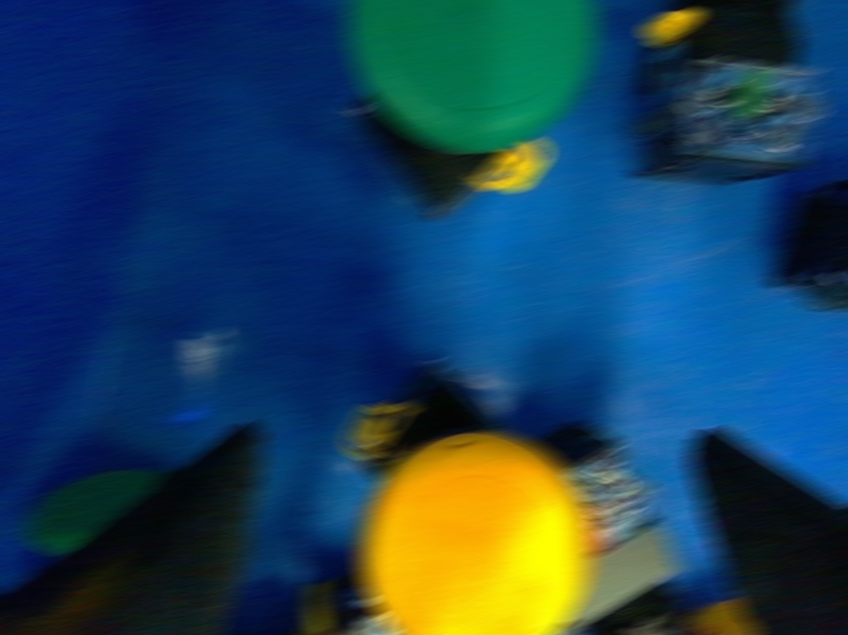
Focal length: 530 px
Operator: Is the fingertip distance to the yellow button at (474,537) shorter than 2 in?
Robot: yep
